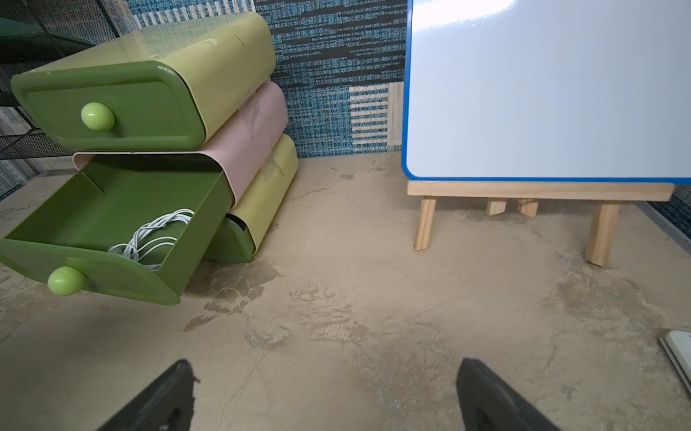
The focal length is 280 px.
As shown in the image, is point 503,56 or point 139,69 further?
point 503,56

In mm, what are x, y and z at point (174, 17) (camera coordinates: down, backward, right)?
(-314, -457, -293)

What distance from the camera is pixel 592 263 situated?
315mm

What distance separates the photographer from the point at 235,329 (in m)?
0.293

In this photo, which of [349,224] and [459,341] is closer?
[459,341]

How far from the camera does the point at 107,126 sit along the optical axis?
0.250m

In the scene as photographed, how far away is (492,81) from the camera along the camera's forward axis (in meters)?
0.278

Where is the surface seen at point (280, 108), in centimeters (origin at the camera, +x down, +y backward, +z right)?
(-14.6, -40.3, -9.7)

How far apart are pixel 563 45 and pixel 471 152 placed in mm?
108

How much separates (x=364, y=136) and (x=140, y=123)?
393mm

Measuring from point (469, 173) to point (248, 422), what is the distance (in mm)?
307

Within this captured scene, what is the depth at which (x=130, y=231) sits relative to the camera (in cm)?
30.7

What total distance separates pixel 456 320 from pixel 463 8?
277mm

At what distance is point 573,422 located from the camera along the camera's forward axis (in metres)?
0.221

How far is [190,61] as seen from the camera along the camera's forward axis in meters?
0.237

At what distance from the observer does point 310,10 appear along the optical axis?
0.445m

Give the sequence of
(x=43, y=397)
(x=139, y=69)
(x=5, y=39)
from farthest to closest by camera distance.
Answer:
(x=5, y=39)
(x=43, y=397)
(x=139, y=69)
